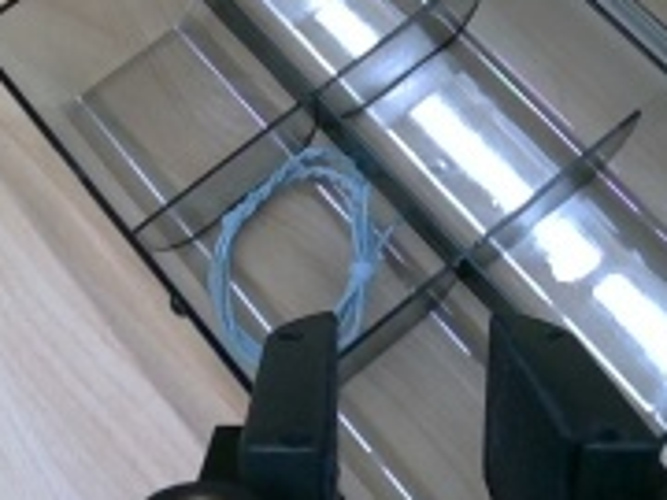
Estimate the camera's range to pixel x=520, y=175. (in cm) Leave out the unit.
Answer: 23.1
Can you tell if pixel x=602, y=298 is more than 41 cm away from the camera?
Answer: no
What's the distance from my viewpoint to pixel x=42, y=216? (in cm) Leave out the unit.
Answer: 23.9
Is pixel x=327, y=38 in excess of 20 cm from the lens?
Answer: yes
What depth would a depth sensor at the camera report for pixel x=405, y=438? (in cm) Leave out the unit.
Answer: 20.9
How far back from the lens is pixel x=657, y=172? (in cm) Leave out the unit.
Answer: 22.8
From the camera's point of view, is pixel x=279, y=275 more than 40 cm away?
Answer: no
